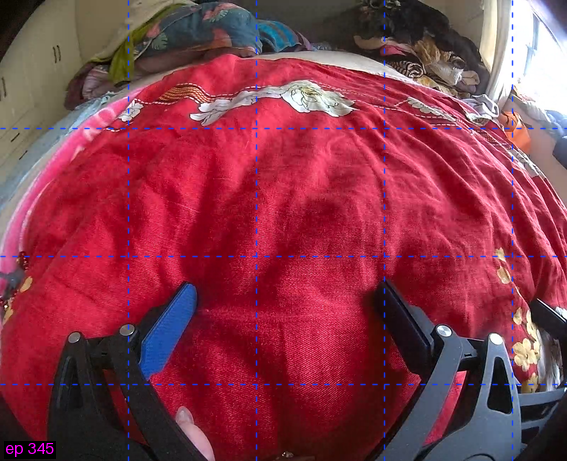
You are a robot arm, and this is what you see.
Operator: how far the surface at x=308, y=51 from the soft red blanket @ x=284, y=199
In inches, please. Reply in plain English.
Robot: 54.2 inches
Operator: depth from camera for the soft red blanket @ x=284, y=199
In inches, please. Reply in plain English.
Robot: Around 5.0 inches.
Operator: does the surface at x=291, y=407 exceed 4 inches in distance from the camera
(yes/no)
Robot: no
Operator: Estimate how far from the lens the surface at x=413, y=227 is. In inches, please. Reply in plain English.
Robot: It's about 4.5 inches away.
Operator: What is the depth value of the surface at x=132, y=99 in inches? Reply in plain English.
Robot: About 11.7 inches from the camera.
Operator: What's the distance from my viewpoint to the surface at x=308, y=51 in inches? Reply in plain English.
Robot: It's roughly 39.7 inches from the lens.
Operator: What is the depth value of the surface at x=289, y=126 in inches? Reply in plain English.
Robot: 7.4 inches from the camera.
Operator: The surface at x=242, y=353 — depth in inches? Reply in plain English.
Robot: 3.2 inches from the camera.
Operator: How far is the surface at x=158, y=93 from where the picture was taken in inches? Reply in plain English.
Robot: About 11.1 inches from the camera.
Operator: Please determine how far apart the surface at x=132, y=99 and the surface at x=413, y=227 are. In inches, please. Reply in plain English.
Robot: I get 19.2 inches.
